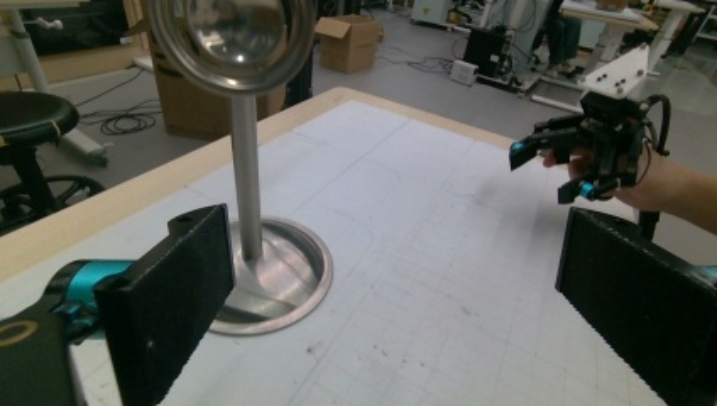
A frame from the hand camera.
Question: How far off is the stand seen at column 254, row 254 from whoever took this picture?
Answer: 33 cm from the camera.

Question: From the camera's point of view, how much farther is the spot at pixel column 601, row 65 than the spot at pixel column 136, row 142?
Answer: Something like 97 cm.

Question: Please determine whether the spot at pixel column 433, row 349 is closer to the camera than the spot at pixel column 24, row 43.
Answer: Yes.

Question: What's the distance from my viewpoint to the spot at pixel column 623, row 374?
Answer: Roughly 30 cm from the viewpoint.

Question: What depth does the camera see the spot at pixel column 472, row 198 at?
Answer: It's roughly 49 cm from the lens.

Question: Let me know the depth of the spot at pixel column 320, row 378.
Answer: Looks like 27 cm.

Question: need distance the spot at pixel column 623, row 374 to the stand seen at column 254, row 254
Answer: Straight line: 33 cm.

